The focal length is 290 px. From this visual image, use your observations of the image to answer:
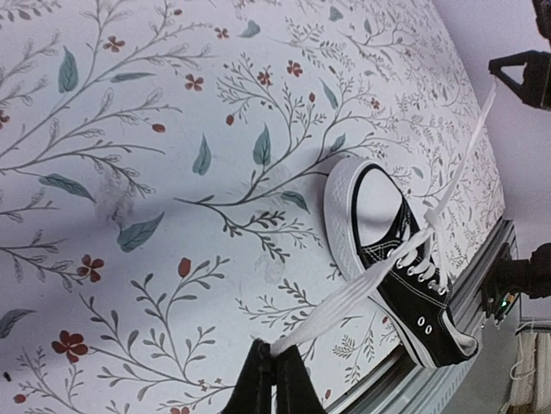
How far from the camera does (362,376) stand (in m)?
0.223

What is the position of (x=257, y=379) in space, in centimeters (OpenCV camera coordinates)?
(-0.4, 4.6, 6.8)

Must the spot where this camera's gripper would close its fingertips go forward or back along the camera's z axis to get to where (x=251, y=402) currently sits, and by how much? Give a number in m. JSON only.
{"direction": "back", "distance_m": 0.035}

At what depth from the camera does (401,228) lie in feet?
0.700

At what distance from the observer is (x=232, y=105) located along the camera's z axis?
0.195 metres

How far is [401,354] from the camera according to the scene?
266 mm

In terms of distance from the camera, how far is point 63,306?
122 mm

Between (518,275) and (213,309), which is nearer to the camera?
(213,309)

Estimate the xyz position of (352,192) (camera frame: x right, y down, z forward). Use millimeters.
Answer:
(53, -7, 192)

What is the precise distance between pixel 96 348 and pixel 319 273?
0.522ft

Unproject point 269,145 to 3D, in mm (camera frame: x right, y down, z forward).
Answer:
(-3, -41, 206)

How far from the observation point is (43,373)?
0.351 feet

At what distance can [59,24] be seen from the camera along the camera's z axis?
5.27 inches

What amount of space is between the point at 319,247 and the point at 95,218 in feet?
0.508

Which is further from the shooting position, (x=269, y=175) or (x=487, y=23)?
(x=487, y=23)

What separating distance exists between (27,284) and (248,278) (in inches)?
5.26

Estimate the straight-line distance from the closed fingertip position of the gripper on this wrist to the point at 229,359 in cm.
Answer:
9.1

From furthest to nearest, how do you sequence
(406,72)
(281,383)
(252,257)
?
1. (406,72)
2. (252,257)
3. (281,383)

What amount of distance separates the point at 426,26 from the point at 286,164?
0.483 meters

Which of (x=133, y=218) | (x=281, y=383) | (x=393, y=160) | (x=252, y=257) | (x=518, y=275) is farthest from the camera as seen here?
(x=518, y=275)

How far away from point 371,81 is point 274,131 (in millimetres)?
156

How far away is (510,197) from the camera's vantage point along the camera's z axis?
543mm

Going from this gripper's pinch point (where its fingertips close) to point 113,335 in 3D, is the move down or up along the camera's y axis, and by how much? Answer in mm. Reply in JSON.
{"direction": "down", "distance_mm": 21}

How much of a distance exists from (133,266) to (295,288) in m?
0.109

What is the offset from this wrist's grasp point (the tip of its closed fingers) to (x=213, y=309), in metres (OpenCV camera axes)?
(-0.036, 0.012, 0.074)

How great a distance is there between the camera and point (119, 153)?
15.1 centimetres

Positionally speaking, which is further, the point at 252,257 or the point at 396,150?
the point at 396,150
